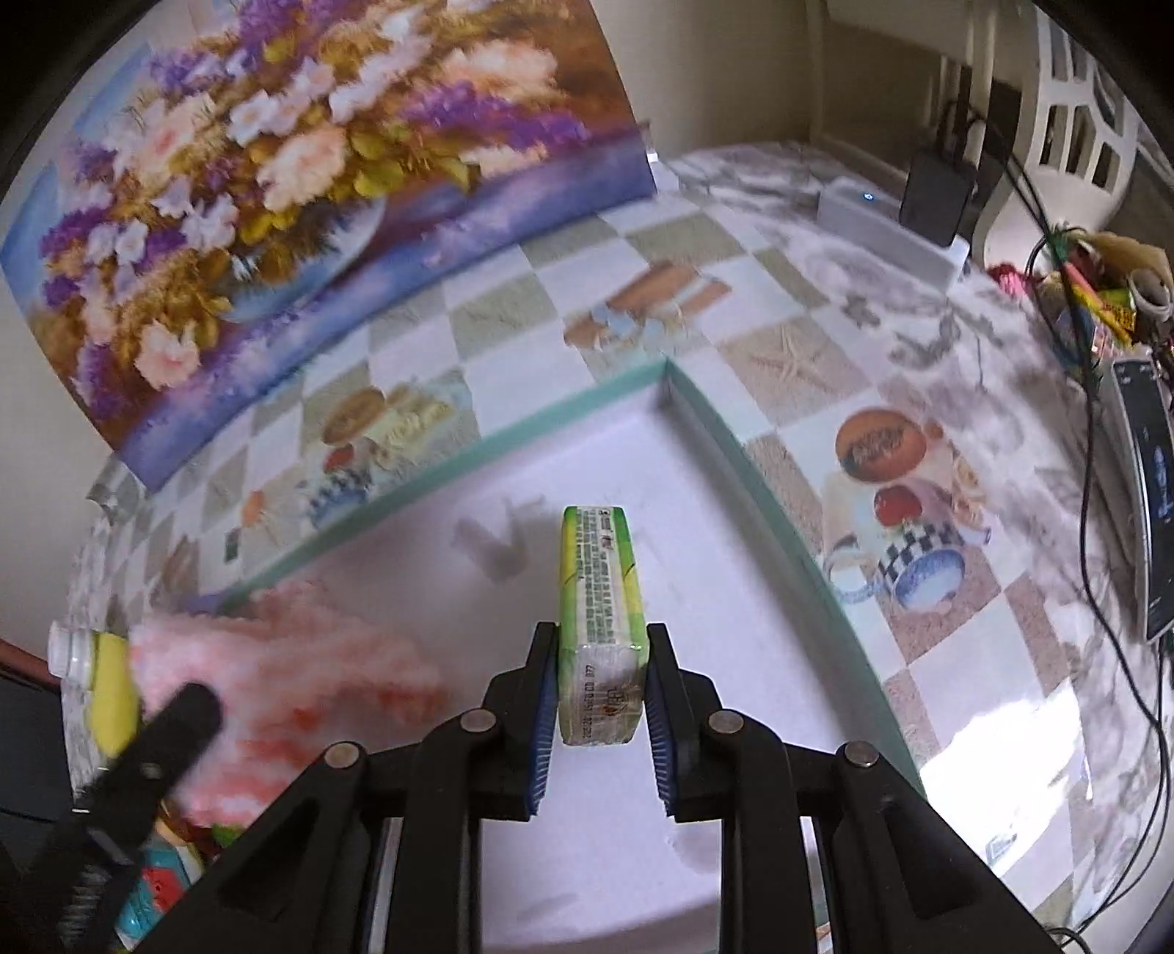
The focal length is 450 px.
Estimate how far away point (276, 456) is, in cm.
27.1
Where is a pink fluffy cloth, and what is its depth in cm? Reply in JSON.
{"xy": [328, 687], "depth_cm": 15.0}
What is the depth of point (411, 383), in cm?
26.1
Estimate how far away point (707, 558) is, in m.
0.180
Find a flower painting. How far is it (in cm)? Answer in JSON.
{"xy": [263, 243], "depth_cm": 22.7}
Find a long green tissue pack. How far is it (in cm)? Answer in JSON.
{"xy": [601, 617], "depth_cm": 10.8}
